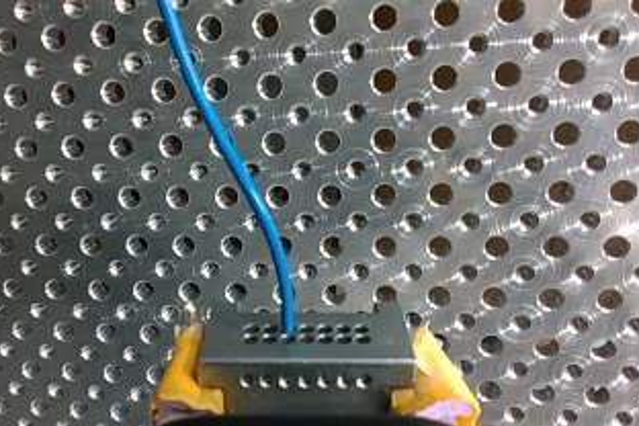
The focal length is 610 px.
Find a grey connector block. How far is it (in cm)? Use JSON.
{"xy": [326, 369], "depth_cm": 12.3}
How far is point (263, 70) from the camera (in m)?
0.219
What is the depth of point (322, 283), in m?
0.243
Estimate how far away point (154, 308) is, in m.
0.260
